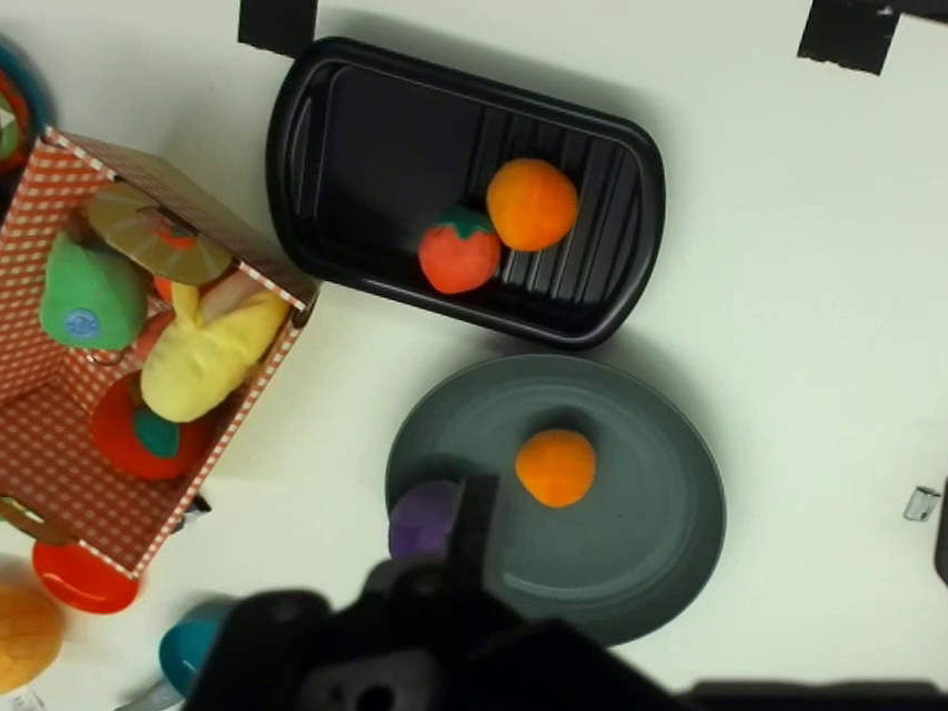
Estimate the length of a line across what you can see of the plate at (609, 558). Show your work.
True size ≈ 24.4 cm
Opposite edges: (438, 387), (701, 589)
Apparent size = √((701 - 438)² + (589 - 387)²) = 332 px
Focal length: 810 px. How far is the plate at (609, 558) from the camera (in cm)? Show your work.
Distance = focal length × true size / apparent size = 810 × 24.4 / 332 = 59.5 cm
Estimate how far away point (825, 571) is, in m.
0.620
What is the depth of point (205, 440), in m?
0.577
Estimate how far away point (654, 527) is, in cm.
61.4
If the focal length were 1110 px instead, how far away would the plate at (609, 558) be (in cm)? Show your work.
Distance = focal length × true size / apparent size = 1110 × 24.4 / 332 = 81.6 cm
